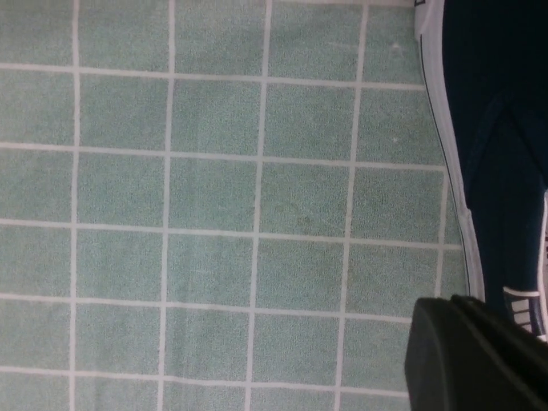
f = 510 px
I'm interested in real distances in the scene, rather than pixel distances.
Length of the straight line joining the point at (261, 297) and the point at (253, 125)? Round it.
About 9 cm.
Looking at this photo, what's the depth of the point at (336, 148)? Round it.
About 27 cm.
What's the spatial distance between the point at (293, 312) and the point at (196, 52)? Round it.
About 15 cm.
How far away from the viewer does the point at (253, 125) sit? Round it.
About 27 cm.
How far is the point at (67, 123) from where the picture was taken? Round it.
About 27 cm.
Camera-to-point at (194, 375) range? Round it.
About 28 cm.
